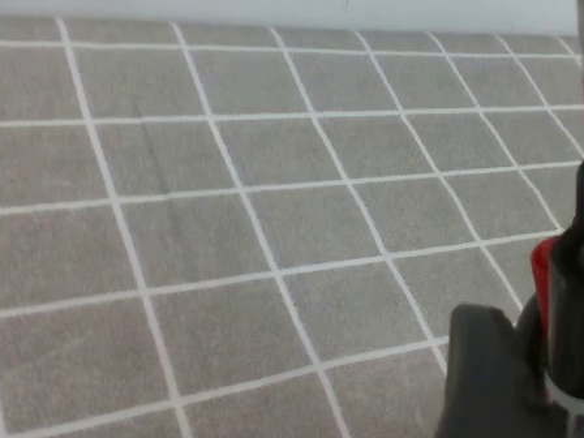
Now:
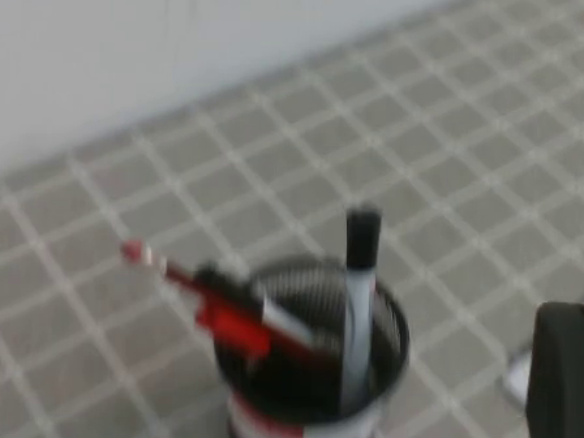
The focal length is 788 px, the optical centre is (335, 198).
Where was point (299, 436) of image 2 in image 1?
out of view
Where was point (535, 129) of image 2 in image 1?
out of view
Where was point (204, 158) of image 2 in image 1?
[370, 124]
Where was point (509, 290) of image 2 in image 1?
out of view
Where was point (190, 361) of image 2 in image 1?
[315, 421]
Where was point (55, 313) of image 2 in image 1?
[105, 261]
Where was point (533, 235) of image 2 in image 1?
out of view
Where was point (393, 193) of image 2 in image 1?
out of view
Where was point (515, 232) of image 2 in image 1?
out of view
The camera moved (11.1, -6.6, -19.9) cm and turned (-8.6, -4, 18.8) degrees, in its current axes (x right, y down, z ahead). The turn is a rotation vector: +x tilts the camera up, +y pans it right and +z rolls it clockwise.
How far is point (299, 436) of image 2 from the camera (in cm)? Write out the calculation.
Match in image 1: out of view, so can't triangulate
Estimated depth ≈ 36.3 cm
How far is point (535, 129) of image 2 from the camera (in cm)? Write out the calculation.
Match in image 1: out of view, so can't triangulate
Estimated depth ≈ 58.8 cm
